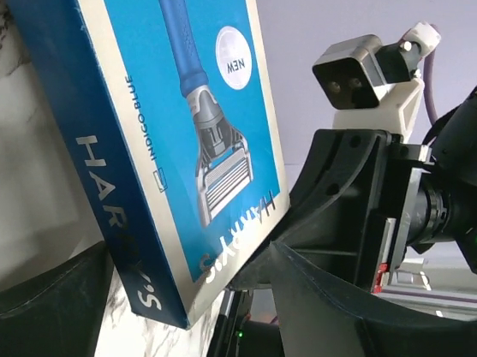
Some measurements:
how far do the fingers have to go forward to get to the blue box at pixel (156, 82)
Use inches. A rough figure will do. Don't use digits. One inch.
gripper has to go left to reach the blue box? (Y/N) Y.
